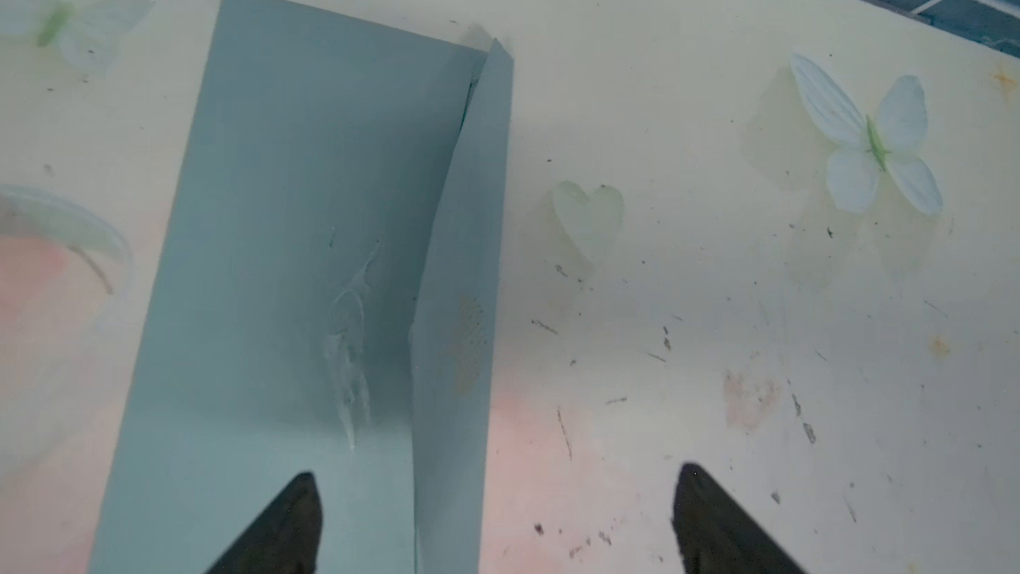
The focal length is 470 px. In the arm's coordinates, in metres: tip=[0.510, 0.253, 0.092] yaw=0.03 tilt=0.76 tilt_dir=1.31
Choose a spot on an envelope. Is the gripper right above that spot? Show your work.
Envelope: at (278, 258)
Where the gripper would land: (432, 437)
Offset right in the picture ≈ -0.054 m
Offset up in the picture ≈ 0.056 m
Picture right, in the arm's axes = (cos(yaw), sin(yaw)) = (cos(0.03), sin(0.03)) = (1.000, 0.030)
Picture up, in the arm's axes = (-sin(yaw), cos(yaw)) = (-0.030, 1.000)
Move = offset right × picture right + offset up × picture up = -0.054 × (1.000, 0.030) + 0.056 × (-0.030, 1.000) = (-0.056, 0.054) m
New position = tip + move = (0.510, 0.253) + (-0.056, 0.054) = (0.454, 0.307) m
Distance to move = √((-0.056)² + 0.054²) = 0.078 m
Lined up (within 0.02 m)? 0.078 ≥ 0.02, so no
